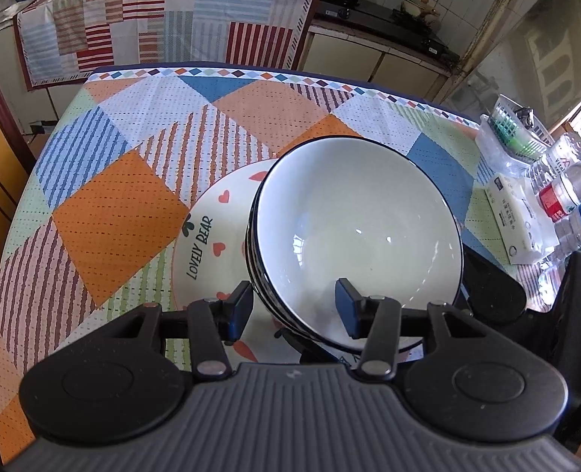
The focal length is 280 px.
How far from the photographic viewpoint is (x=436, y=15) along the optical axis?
0.891 m

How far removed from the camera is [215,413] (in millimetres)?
48

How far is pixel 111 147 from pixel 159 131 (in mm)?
61

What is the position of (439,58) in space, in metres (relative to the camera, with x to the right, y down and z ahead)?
(0.716, -0.838, 1.001)

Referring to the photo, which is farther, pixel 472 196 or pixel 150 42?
pixel 150 42

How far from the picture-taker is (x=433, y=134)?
412mm

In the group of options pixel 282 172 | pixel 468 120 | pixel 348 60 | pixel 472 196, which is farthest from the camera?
pixel 348 60

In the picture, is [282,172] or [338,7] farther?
[338,7]

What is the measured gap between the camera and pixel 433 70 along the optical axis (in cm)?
103.7

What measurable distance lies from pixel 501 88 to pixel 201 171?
3.330ft

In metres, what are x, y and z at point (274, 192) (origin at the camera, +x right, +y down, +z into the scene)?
(-0.007, -0.020, 0.130)

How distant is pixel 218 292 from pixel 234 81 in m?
0.313

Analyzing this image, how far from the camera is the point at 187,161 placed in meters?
0.279

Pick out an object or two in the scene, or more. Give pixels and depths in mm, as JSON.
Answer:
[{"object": "round heart-printed plate", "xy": [210, 237], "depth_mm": 208}]

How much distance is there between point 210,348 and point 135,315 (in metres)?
0.032

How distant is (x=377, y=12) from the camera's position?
0.942 m

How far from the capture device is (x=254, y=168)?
0.226m

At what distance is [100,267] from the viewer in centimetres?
20.7
